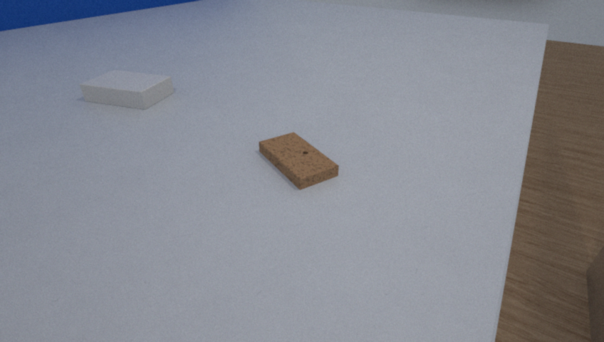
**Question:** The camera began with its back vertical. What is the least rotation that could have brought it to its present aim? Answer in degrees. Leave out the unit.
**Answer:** 33

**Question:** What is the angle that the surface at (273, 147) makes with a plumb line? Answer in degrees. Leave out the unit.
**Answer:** 90

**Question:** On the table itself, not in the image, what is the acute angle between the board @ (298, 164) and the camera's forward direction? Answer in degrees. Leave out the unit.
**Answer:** 33

